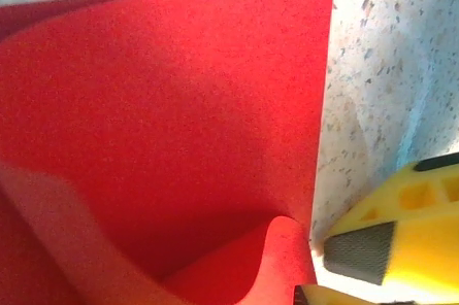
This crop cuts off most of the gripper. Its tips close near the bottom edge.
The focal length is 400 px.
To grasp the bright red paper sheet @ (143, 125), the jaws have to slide left.
